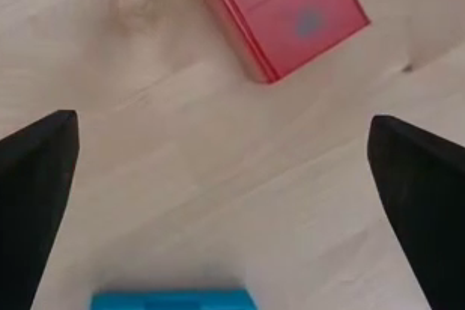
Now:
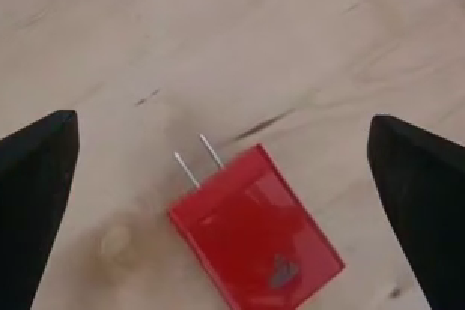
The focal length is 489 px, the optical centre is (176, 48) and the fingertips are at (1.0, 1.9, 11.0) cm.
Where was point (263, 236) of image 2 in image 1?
out of view
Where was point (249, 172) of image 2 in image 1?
out of view
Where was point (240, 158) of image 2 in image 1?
out of view
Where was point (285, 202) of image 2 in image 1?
out of view
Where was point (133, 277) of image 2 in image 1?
[151, 28]
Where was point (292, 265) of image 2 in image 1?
[317, 14]
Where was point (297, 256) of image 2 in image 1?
[322, 7]
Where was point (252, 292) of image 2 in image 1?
[273, 35]
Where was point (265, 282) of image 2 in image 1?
[288, 27]
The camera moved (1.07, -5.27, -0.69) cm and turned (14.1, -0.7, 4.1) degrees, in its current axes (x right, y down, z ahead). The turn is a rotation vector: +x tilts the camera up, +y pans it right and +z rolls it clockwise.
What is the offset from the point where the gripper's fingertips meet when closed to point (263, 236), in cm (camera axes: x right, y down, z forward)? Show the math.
Same point in image 1: out of view, so can't triangulate
Depth by eye ≈ 18.1 cm
Right of the camera = (x - centre x) · depth / focal length = (263 - 176) · 18.1 / 489 = 3.2 cm
Down from the camera = (y - centre y) · depth / focal length = (236 - 48) · 18.1 / 489 = 7.0 cm
From the fingertips = (right, down, depth) - fingertips = (3.2, 7.0, 18.1) - (1.0, 1.9, 11.0) = (2.2, 5.1, 7.1) cm
Between the fingers? no
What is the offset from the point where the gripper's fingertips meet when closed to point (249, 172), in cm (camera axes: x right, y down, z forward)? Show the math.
Same point in image 1: out of view, so can't triangulate
Depth by eye ≈ 18.8 cm
Right of the camera = (x - centre x) · depth / focal length = (249 - 176) · 18.8 / 489 = 2.8 cm
Down from the camera = (y - centre y) · depth / focal length = (172 - 48) · 18.8 / 489 = 4.8 cm
From the fingertips = (right, down, depth) - fingertips = (2.8, 4.8, 18.8) - (1.0, 1.9, 11.0) = (1.8, 2.9, 7.8) cm
Between the fingers? no
